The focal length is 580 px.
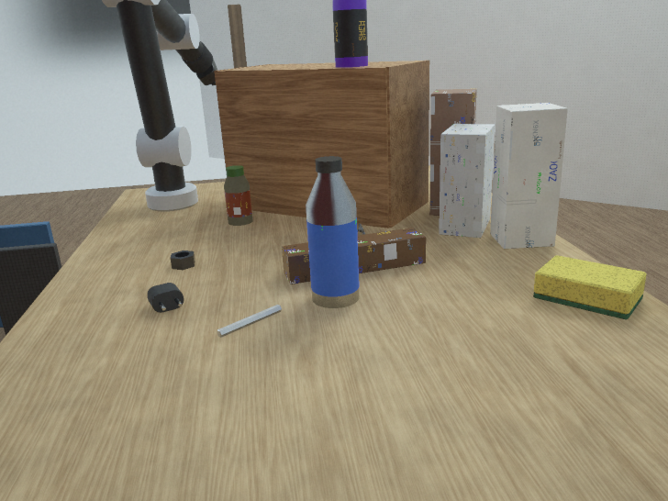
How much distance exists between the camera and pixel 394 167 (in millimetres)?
927

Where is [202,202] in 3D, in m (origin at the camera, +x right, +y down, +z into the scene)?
(-0.264, -0.097, 1.160)

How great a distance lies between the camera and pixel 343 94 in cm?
91.1

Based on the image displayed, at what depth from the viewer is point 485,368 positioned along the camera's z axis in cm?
54.7

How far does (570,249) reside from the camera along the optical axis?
2.702 feet

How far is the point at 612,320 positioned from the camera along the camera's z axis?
62.2cm

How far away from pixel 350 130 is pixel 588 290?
451 mm

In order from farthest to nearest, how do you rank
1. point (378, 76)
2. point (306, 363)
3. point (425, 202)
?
point (425, 202) > point (378, 76) > point (306, 363)

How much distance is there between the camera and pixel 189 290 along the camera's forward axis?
0.752 meters

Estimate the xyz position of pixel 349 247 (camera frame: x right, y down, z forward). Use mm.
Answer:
(17, -4, 663)

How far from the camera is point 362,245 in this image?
76.5cm

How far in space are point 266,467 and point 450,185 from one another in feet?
1.833

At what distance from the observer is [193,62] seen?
137.2 cm

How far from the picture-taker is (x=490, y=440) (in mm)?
451

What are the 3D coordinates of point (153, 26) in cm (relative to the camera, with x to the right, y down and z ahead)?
(-31.1, -38.7, 99.8)

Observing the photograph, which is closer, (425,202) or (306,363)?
(306,363)

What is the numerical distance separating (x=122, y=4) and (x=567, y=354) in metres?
0.867

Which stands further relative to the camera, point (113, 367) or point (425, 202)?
point (425, 202)

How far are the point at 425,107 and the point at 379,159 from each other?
16.1cm

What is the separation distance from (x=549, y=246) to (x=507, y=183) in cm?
11.8

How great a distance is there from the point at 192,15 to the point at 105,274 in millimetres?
741

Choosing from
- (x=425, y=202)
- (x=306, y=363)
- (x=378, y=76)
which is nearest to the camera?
(x=306, y=363)

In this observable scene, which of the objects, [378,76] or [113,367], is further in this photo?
[378,76]
